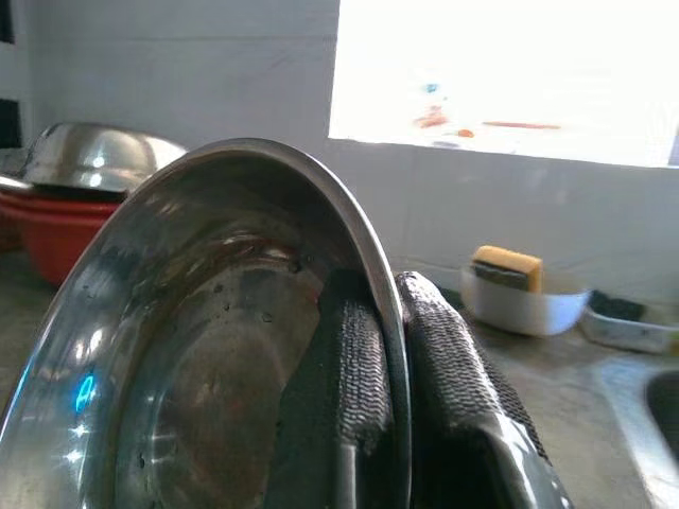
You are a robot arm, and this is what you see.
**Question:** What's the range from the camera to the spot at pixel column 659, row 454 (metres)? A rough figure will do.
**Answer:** 0.29 metres

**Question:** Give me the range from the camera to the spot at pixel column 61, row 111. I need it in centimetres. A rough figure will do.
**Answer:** 84 centimetres

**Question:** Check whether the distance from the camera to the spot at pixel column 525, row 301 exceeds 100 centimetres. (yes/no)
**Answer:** no

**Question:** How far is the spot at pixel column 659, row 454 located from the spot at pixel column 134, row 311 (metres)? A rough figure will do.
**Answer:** 0.34 metres

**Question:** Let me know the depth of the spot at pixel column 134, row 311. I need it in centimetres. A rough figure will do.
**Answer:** 17 centimetres

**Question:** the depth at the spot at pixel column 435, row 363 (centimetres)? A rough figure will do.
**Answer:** 7 centimetres

